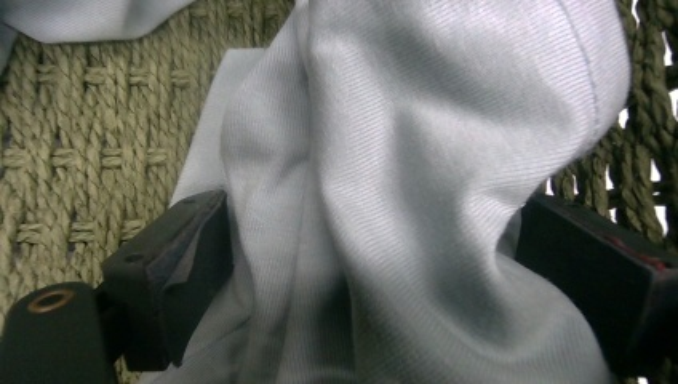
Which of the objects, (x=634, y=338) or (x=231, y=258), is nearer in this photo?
(x=634, y=338)

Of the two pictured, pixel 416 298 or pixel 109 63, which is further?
pixel 109 63

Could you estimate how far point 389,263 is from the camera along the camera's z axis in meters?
0.063

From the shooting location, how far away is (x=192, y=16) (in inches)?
4.57

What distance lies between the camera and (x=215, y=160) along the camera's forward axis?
0.306 feet

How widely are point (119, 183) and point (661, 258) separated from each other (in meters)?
0.132

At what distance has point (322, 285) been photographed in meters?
0.074

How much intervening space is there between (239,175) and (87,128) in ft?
0.189

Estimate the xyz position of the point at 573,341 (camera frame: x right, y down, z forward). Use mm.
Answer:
(41, 26, 61)

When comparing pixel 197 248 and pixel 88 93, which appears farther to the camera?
pixel 88 93

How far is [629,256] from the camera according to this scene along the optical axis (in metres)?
0.063

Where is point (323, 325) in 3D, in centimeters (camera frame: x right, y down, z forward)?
(-0.3, 2.9, 7.4)

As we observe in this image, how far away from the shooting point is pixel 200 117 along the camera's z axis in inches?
4.39

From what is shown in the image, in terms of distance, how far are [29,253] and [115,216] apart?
0.92 inches

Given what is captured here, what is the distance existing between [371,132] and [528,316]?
4.6cm

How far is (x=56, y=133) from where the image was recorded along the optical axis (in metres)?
0.104

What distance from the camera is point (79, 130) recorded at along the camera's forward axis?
4.09 inches
